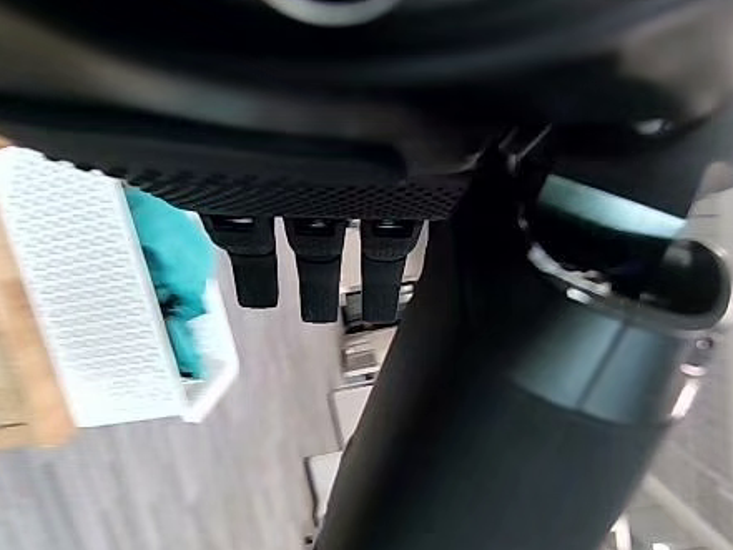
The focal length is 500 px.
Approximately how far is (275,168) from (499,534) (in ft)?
0.188

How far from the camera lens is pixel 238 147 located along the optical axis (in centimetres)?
6.2

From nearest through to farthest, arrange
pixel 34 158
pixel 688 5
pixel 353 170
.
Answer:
pixel 688 5 → pixel 353 170 → pixel 34 158

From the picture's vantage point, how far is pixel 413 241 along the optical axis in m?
0.140

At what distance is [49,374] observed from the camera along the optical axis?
0.594m

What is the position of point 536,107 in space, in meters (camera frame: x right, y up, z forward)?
(0.018, 0.018, 0.055)

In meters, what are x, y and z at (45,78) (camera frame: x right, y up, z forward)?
(-0.033, 0.020, 0.054)

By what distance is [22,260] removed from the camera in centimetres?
58.6

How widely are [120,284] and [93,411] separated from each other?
0.561 ft

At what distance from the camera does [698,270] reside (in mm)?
63

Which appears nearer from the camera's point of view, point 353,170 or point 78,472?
point 353,170

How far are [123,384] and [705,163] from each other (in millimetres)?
671

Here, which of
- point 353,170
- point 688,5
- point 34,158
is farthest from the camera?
point 34,158

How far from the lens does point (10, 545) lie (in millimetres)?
925

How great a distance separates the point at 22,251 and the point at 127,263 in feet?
0.399

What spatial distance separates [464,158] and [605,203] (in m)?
0.018

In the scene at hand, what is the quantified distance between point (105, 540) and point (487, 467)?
4.746ft

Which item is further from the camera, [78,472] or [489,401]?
[78,472]

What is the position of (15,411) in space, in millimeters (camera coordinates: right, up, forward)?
(-406, -158, 570)

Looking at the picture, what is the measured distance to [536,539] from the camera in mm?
66

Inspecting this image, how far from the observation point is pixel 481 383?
6.1 cm

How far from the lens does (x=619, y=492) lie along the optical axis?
64 millimetres

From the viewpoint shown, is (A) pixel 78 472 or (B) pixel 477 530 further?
(A) pixel 78 472
